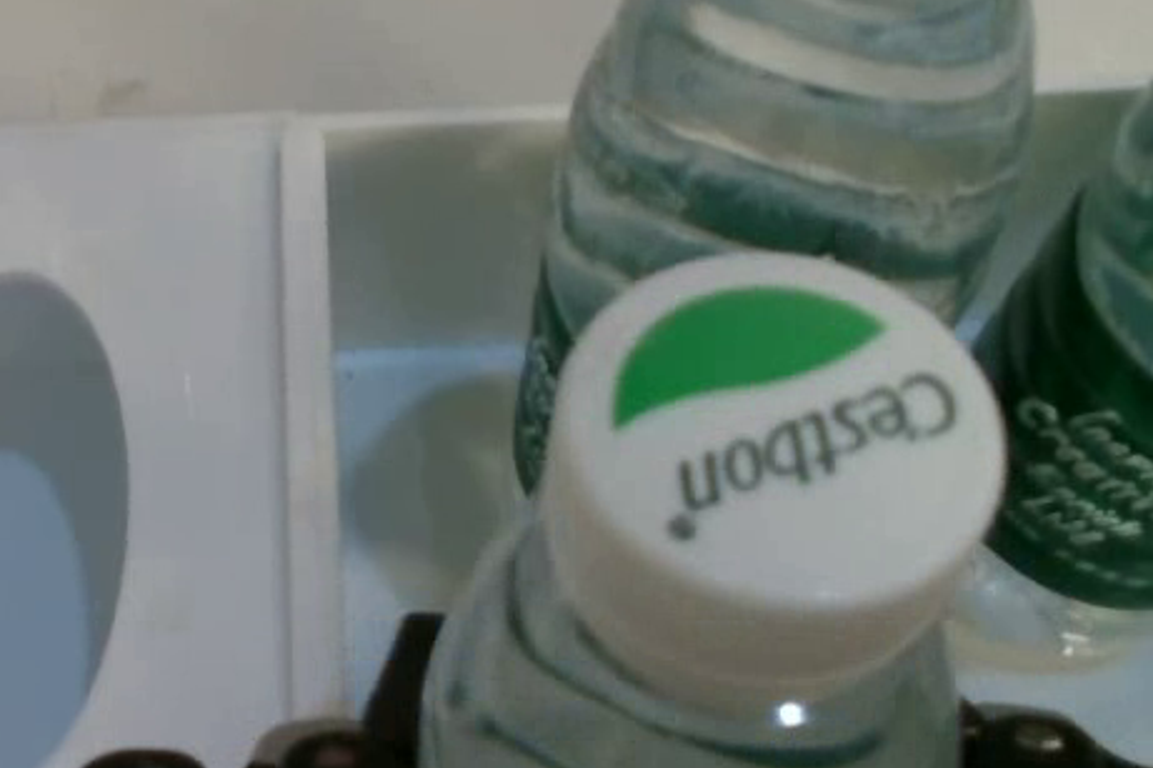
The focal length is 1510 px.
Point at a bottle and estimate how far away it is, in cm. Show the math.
Position in the image: (809, 83)
Opposite edges: (572, 114), (1010, 191)
Apparent span = sqrt((1010 - 572)^2 + (191 - 114)^2) = 445 px
Physical span: about 5.5 cm
Distance = focal length * physical span / apparent span = 1510 * 5.5 / 445 = 18.7 cm
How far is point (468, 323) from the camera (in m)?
0.326
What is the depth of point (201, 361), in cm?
24.6
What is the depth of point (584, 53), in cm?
37.8
